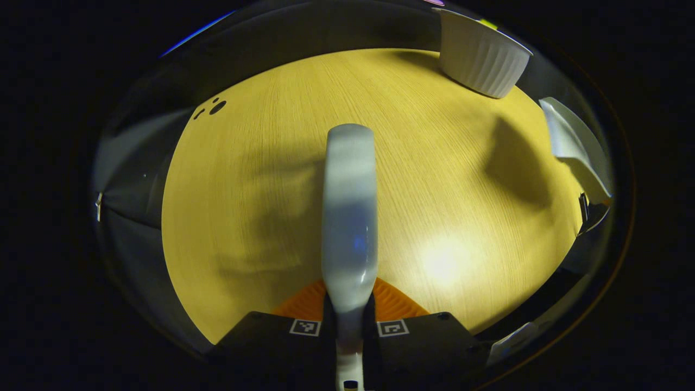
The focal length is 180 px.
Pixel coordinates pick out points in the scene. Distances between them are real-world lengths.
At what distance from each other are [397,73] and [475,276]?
0.383 m

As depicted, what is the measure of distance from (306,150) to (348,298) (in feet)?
0.591

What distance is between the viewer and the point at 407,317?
0.239ft

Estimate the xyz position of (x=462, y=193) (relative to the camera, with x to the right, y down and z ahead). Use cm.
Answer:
(13.1, -0.6, 16.5)

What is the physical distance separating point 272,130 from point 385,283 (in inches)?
9.81

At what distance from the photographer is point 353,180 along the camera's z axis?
0.368 feet

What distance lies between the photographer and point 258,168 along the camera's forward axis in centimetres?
19.9

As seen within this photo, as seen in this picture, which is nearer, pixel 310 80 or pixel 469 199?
pixel 469 199

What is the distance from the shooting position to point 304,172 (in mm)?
190

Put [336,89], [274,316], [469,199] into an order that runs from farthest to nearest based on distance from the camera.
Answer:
[336,89], [469,199], [274,316]

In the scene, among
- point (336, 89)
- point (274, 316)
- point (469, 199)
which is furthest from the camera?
point (336, 89)

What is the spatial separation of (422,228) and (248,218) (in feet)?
0.635

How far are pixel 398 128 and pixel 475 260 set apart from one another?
0.664 feet

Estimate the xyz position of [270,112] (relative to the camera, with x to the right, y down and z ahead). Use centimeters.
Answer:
(-12.3, -15.8, 22.8)

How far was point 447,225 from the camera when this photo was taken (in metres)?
0.158

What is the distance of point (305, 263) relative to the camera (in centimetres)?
16.2

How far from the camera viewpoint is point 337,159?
0.117m

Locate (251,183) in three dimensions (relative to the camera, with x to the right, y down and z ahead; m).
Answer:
(-0.119, -0.021, 0.193)

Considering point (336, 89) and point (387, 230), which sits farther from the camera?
point (336, 89)

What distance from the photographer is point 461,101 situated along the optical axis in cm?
20.3

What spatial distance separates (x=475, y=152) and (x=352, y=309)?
9.52 inches

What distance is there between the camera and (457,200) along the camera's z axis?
164mm
